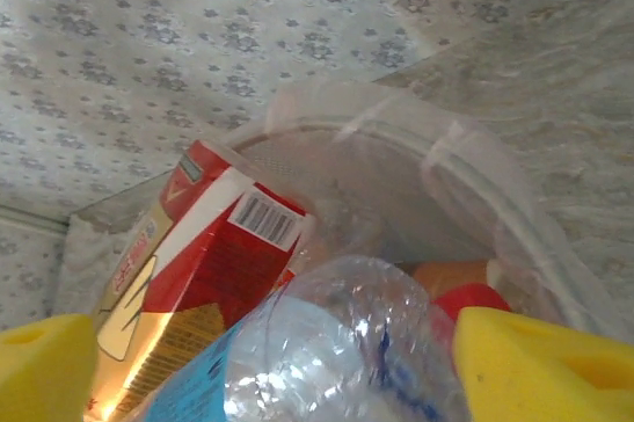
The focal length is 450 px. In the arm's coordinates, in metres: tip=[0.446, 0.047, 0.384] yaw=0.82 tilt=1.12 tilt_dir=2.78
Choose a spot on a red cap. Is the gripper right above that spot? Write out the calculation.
Red cap: at (481, 295)
Spot straight below the gripper: (577, 400)
Error right in the image ≈ 0.018 m, ignoring height (the point only appears left of the landing spot because of the viewpoint)
Error up in the image ≈ 0.023 m
Image right, in the arm's axes = (cos(yaw), sin(yaw)) = (cos(0.82), sin(0.82)) = (0.682, 0.731)
Image up, in the arm's axes = (-sin(yaw), cos(yaw)) = (-0.731, 0.682)
Move = error right × image right + error up × image up = 0.018 × (0.682, 0.731) + 0.023 × (-0.731, 0.682) = (-0.005, 0.029) m
Goal = tip + move = (0.446, 0.047) + (-0.005, 0.029) = (0.441, 0.076) m
Length of the move = √((-0.005)² + 0.029²) = 0.029 m
Lined up (within 0.02 m)? 0.029 ≥ 0.02, so no
